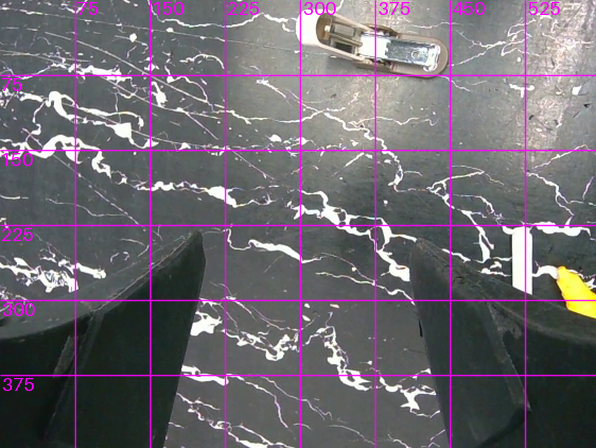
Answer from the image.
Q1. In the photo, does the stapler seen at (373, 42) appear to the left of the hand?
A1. No.

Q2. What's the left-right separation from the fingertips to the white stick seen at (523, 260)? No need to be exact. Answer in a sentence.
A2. That's 16 centimetres right.

